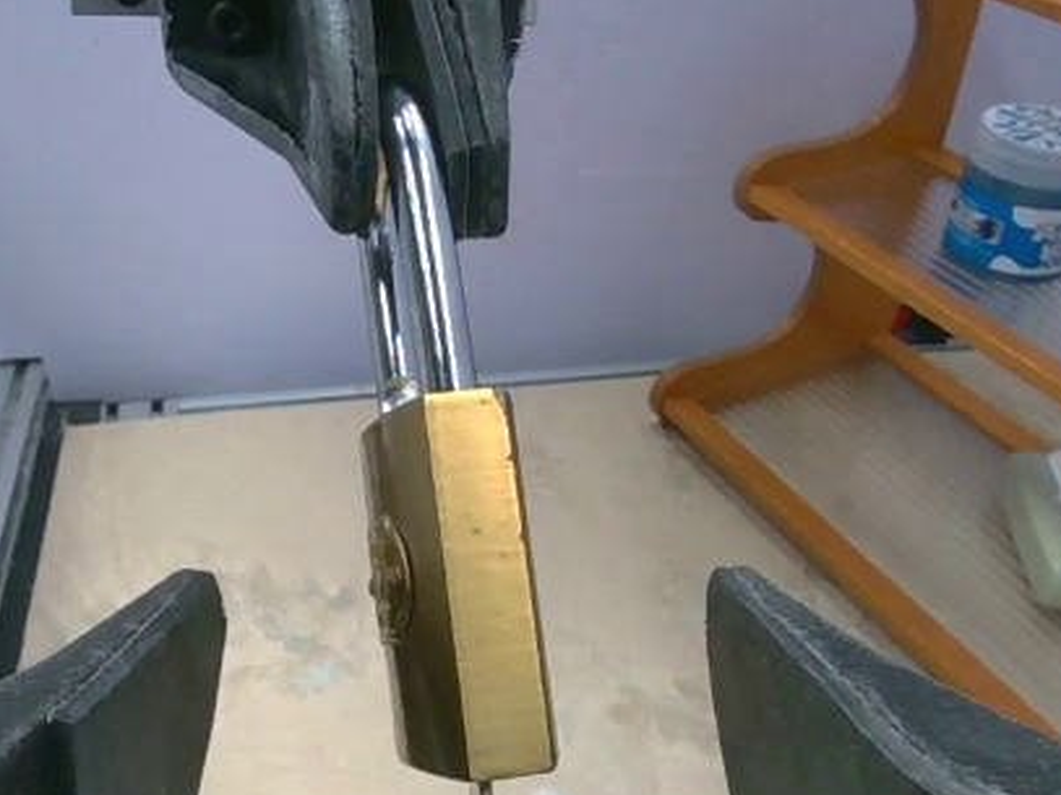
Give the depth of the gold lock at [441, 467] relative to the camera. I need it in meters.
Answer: 0.110
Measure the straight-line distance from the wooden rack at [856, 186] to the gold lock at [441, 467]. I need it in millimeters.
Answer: 609
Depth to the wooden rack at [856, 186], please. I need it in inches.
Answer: 25.7
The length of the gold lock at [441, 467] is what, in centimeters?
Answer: 3.7
